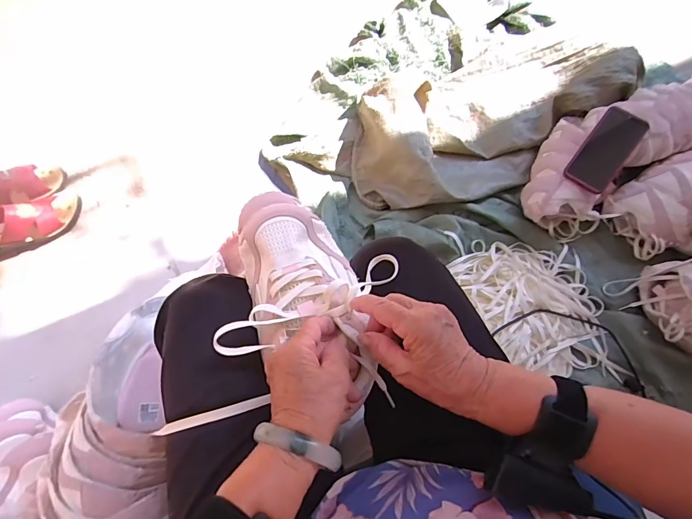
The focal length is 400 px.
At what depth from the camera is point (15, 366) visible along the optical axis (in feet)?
2.526

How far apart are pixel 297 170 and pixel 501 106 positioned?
0.487 metres

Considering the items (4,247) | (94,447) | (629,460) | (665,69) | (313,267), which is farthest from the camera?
(665,69)

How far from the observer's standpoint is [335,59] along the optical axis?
0.971 metres

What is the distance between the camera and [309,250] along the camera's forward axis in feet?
1.331

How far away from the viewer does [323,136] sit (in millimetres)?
896

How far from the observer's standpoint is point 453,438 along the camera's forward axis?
1.204 feet

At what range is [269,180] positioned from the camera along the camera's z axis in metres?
0.891

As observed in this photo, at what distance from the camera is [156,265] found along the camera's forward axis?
824mm

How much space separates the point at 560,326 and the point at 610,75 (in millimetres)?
501

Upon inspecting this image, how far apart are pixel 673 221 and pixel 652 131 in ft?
0.579

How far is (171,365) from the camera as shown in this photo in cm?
38.8

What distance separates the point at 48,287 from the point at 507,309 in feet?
2.904

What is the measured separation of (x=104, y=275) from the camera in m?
0.812

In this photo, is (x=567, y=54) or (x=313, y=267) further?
(x=567, y=54)

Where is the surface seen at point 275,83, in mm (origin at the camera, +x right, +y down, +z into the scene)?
(-172, -436, 992)

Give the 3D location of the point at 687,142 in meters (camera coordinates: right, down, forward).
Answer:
(0.709, -0.242, 0.792)

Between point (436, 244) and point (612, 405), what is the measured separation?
522 mm

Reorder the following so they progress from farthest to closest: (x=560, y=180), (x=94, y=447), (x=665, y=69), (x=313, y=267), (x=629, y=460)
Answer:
1. (x=665, y=69)
2. (x=560, y=180)
3. (x=94, y=447)
4. (x=313, y=267)
5. (x=629, y=460)

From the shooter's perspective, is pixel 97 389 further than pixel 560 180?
No

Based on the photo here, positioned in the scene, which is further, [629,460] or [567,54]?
[567,54]

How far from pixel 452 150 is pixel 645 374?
579mm

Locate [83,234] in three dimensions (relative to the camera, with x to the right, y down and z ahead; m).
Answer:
(-0.540, -0.052, 0.850)
